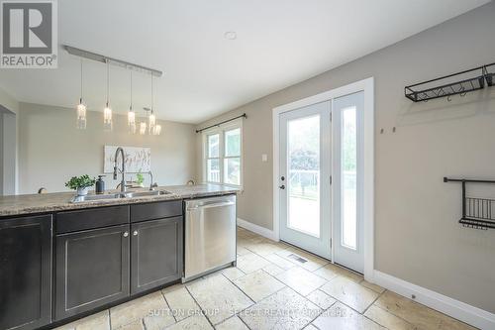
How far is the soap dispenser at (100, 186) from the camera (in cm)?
217.0
